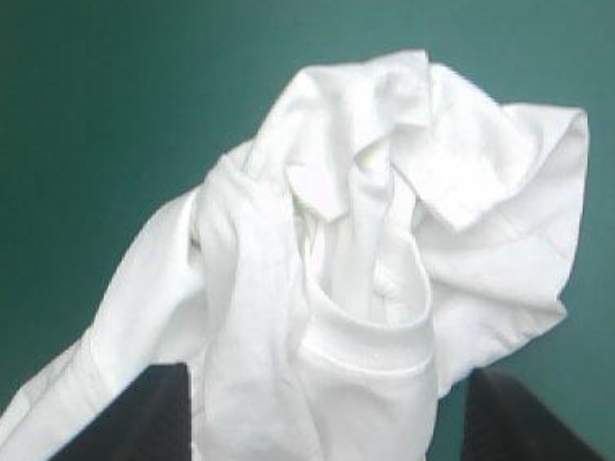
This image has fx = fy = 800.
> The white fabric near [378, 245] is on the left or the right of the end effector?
right
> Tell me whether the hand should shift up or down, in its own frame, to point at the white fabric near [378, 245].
down
